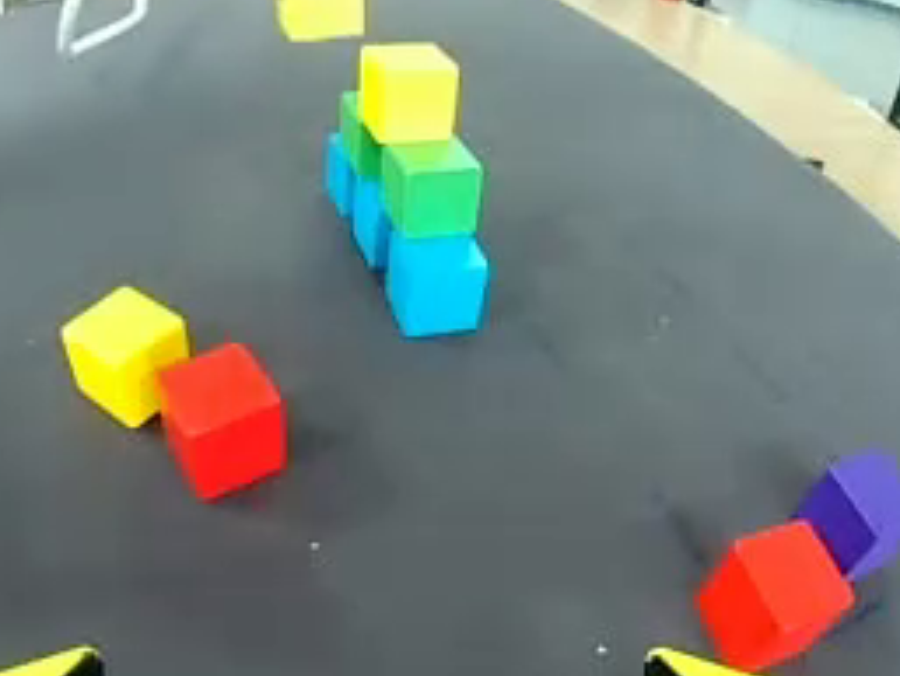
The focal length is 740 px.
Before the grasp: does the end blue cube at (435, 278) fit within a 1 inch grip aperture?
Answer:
No.
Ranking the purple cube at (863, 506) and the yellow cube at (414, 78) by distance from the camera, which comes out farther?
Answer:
The yellow cube.
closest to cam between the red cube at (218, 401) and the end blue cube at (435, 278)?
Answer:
The red cube.
